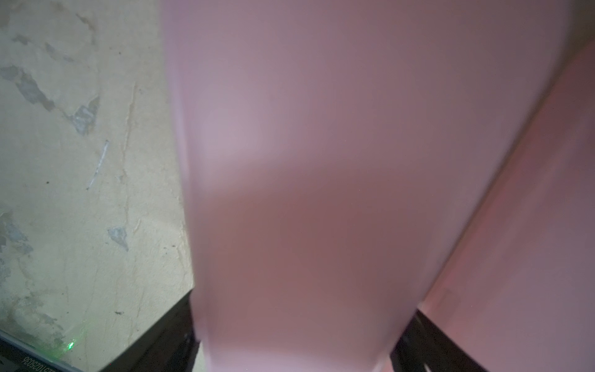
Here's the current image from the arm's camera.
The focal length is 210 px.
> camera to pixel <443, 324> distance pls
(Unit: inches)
4.1
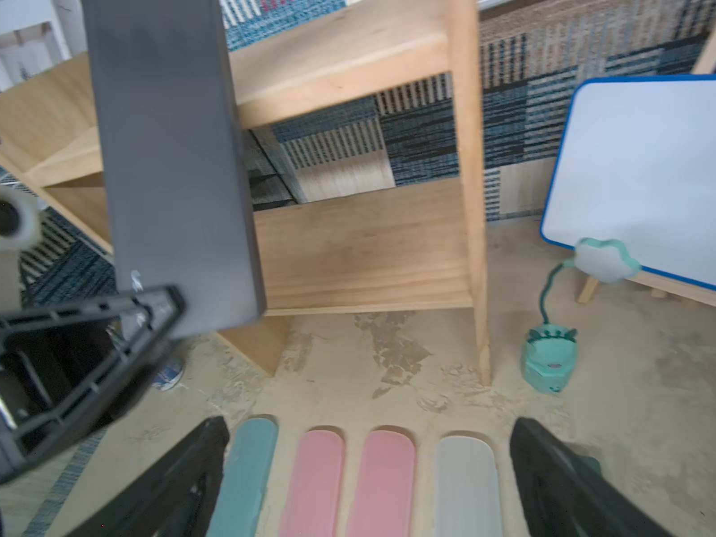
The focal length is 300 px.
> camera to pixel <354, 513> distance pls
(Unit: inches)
16.1
